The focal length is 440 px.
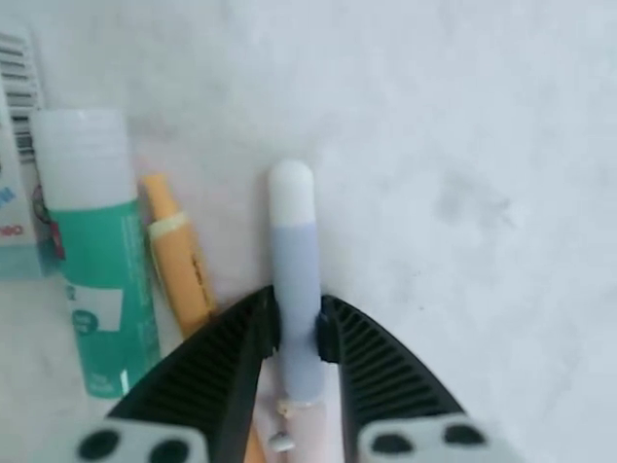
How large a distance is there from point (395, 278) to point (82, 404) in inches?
4.39

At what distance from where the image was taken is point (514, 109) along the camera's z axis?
0.381 ft

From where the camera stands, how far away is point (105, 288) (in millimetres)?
113

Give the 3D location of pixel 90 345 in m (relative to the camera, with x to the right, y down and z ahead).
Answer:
(-0.058, 0.030, 0.117)

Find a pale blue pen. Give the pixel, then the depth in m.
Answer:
(291, 261), 0.125 m

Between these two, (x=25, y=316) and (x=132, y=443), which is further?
(x=25, y=316)

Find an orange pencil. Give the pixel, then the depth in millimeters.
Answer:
(176, 267), 124 millimeters

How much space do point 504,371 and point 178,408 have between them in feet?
0.338

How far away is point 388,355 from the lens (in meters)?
0.103

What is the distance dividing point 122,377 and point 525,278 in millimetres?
117

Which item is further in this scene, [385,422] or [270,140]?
[270,140]

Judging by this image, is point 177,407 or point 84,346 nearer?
point 177,407

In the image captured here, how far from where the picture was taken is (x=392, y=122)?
0.386 ft

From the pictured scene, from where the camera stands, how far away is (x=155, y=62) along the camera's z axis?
11.4 cm

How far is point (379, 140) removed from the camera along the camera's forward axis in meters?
0.119

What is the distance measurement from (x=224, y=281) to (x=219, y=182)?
0.100 feet

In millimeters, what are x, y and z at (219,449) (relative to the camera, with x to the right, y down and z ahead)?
(-15, 38, 77)

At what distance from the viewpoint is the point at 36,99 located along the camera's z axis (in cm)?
11.5

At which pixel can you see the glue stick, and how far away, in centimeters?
[93,261], 11.1 centimeters

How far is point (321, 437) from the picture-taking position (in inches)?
5.83
